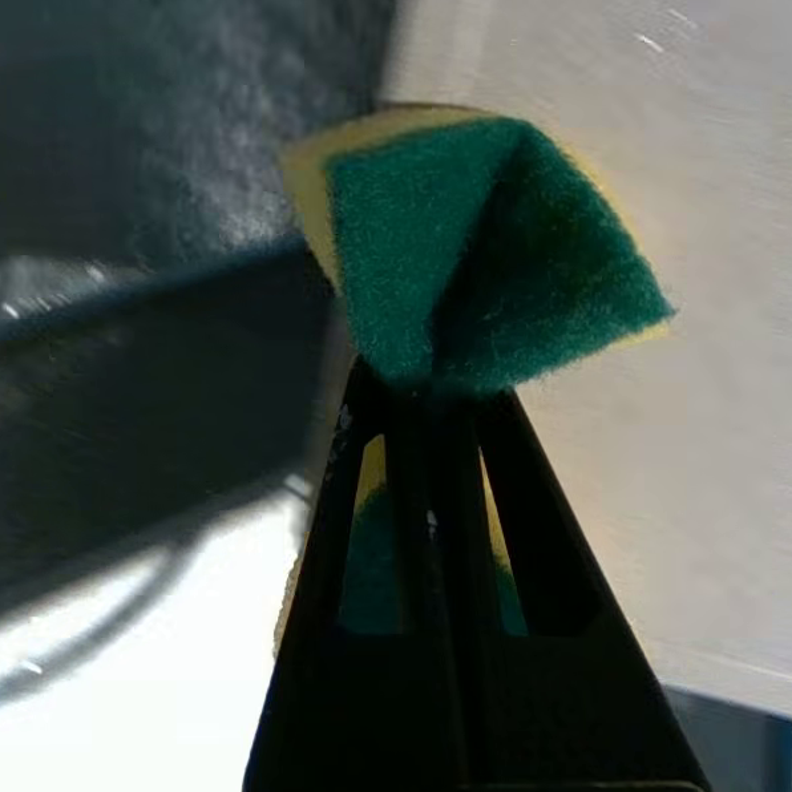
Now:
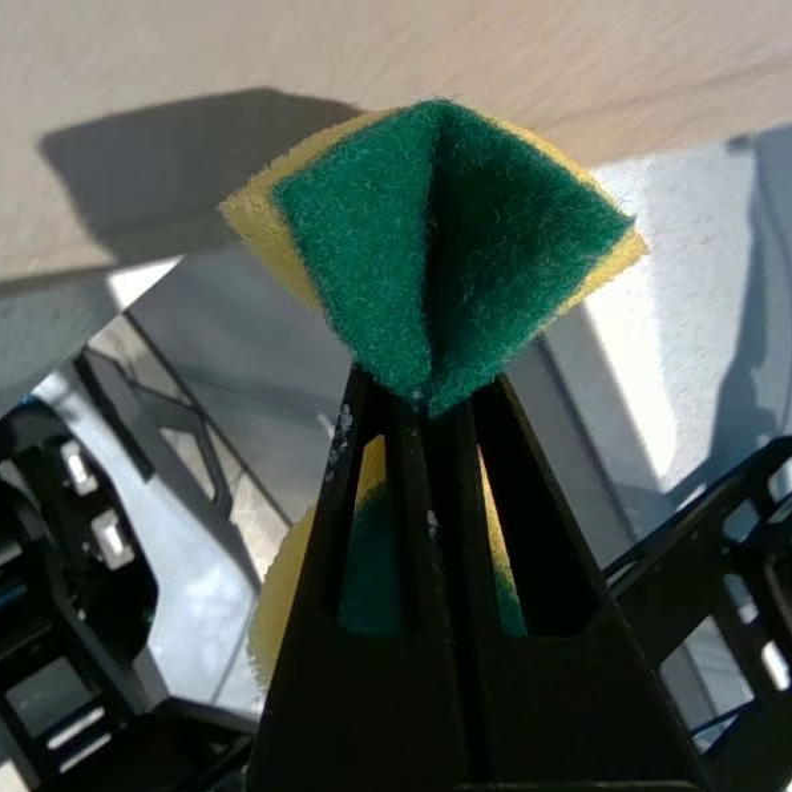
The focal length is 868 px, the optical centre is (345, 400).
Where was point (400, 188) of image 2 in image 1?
moved
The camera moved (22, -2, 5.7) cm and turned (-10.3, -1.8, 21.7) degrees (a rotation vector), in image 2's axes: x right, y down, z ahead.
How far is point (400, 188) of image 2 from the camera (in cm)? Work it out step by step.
In image 1: it moved, so can't triangulate
Depth by eye ≈ 11.5 cm
